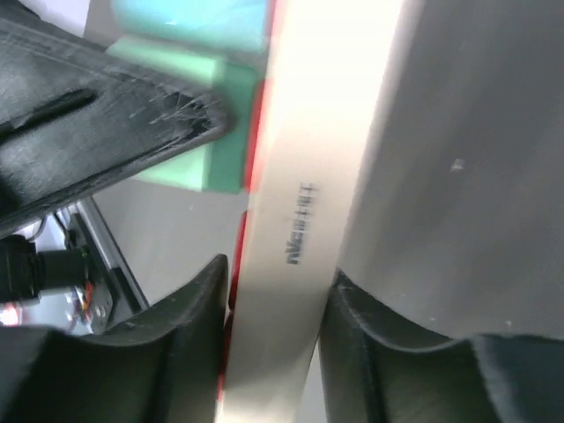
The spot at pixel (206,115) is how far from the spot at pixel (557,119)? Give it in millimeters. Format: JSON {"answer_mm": 148}
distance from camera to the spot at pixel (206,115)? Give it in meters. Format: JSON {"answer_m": 0.094}
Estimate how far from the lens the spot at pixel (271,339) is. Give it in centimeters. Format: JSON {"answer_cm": 10.9}
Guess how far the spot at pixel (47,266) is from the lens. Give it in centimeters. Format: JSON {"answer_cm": 45.4}
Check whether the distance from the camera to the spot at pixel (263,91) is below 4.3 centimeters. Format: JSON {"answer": false}
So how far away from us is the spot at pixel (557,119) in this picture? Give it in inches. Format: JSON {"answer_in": 5.7}
